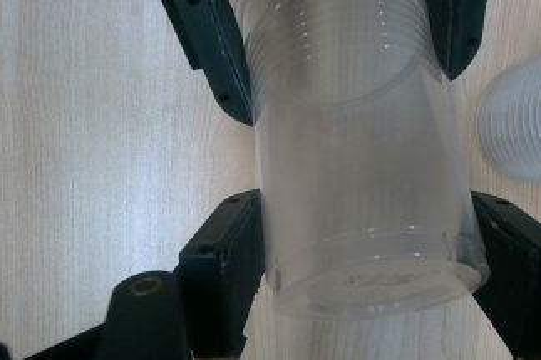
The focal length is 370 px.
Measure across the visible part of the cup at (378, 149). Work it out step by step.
Real span ≈ 4.7 cm
Opposite edges: (259, 164), (456, 141)
Span in pixels = √((456 - 259)² + (164 - 141)²) = 198 px
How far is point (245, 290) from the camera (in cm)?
8.0
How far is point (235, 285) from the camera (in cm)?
7.4
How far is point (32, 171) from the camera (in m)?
0.176
